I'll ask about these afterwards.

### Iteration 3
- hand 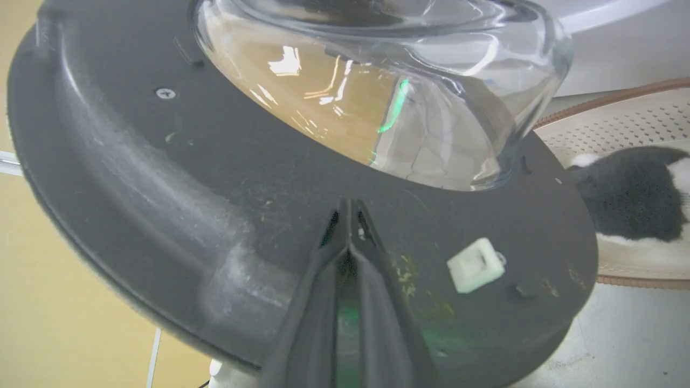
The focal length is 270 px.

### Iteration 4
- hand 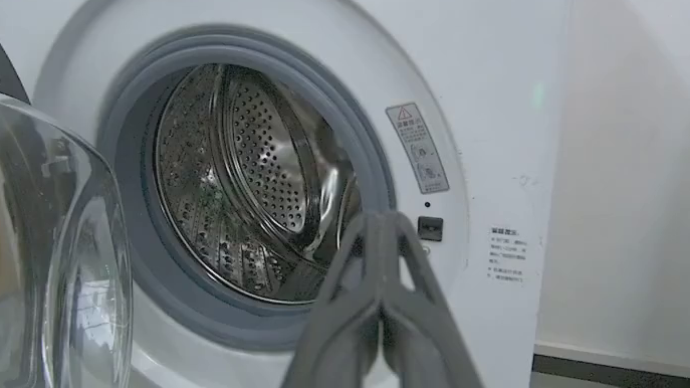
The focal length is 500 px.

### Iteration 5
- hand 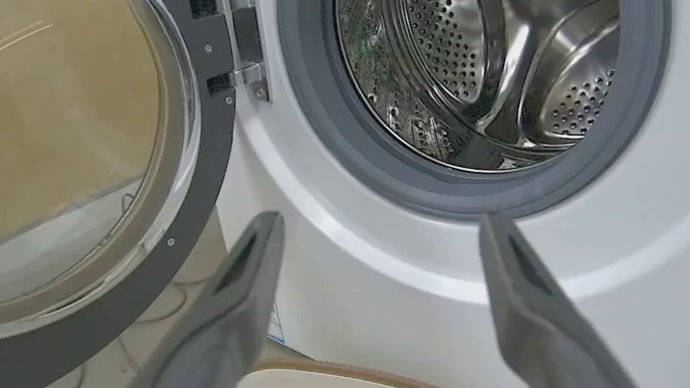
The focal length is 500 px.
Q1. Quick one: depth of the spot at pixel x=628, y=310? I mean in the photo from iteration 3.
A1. 376 mm

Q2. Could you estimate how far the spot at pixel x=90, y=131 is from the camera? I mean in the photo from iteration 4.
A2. 539 mm

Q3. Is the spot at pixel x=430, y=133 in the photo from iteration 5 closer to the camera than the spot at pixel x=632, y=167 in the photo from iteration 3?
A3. nope

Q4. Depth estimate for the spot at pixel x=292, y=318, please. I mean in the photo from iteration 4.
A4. 549 mm

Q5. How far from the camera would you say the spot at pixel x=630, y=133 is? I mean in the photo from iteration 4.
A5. 791 mm

